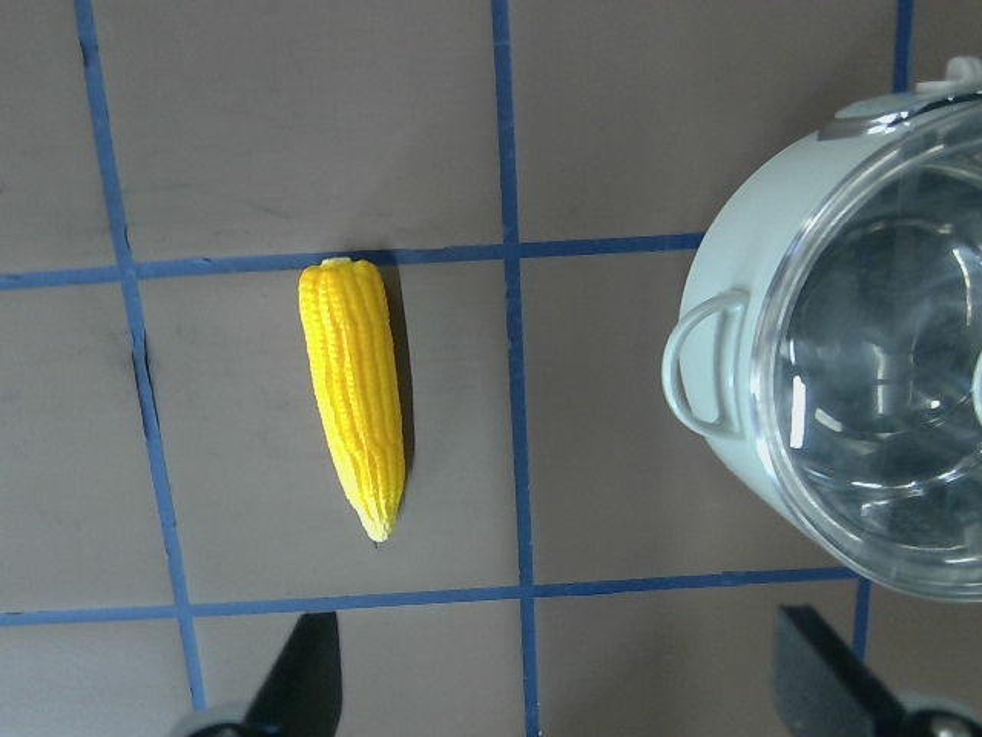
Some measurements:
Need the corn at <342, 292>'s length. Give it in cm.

18.3 cm

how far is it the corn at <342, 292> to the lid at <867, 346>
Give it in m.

0.308 m

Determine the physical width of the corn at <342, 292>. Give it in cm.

4.7 cm

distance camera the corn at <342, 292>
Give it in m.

0.403 m

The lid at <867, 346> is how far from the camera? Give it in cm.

41.9 cm

